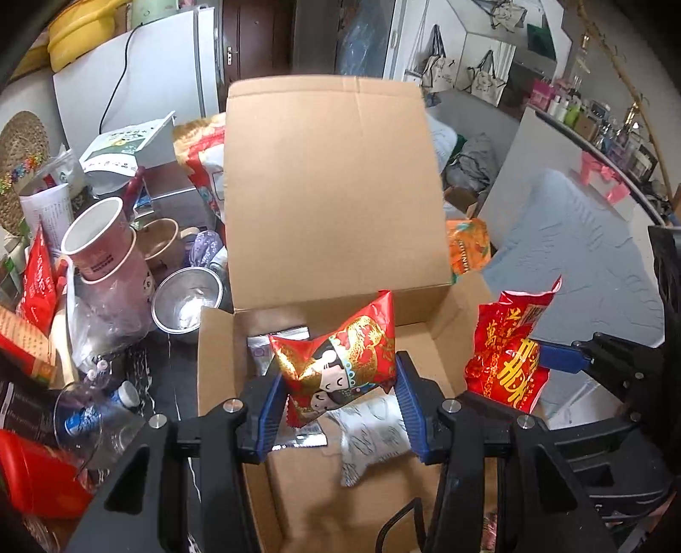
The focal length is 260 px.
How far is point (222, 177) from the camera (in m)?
0.22
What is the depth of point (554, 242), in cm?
38.8
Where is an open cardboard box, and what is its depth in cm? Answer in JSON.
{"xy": [332, 179], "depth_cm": 23.6}
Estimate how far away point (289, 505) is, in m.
0.20
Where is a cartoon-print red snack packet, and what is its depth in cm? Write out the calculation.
Location: (336, 366)
Opposite edges: (285, 381), (394, 337)
Apparent span = √((394 − 285)² + (381 − 337)²) = 118 px
True span ≈ 4.7 cm
Distance from the camera = focal length × true span ÷ apparent span = 260 × 4.7 ÷ 118 = 10.4 cm
